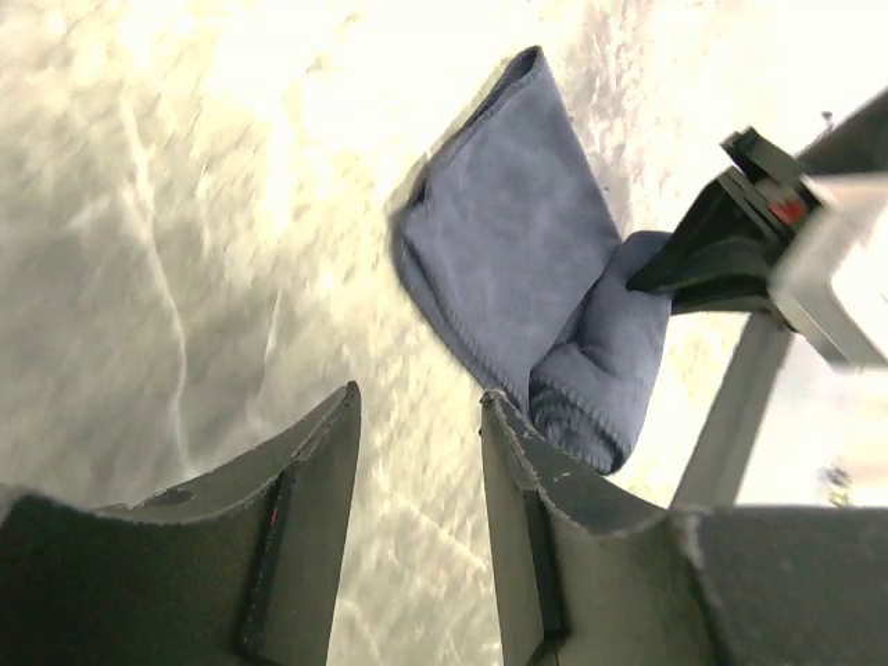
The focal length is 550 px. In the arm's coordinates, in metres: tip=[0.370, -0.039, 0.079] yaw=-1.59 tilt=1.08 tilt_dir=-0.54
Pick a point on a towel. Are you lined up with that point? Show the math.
Towel: at (516, 264)
Where the gripper would land if lowered vertically: (299, 382)
Gap right in the image ≈ 0.121 m
Gap up in the image ≈ 0.054 m
Image right, in the arm's axes = (cos(yaw), sin(yaw)) = (cos(-1.59), sin(-1.59)) = (-0.019, -1.000)
Image up, in the arm's axes = (-sin(yaw), cos(yaw)) = (1.000, -0.019)
Move = gap right * image right + gap up * image up = 0.121 * (-0.019, -1.000) + 0.054 * (1.000, -0.019) = (0.052, -0.122) m
New position = tip + move = (0.370, -0.039) + (0.052, -0.122) = (0.422, -0.161) m
Length of the move = sqrt(0.052^2 + (-0.122)^2) = 0.133 m
Lined up (within 0.02 m)? 0.133 >= 0.02, so no
